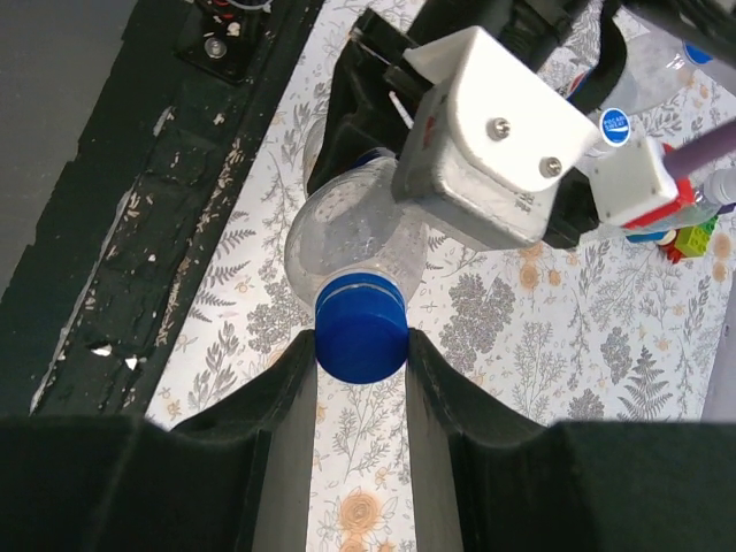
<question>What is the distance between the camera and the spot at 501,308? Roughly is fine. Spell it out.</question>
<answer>fifty-four centimetres</answer>
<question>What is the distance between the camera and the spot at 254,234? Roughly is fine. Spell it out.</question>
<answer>forty-five centimetres</answer>
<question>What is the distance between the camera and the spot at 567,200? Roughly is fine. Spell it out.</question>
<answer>thirteen centimetres</answer>
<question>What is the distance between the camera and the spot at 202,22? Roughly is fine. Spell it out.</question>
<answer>forty-four centimetres</answer>
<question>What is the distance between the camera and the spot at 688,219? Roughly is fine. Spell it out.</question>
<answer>forty-three centimetres</answer>
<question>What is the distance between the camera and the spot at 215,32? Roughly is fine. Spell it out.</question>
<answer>forty-four centimetres</answer>
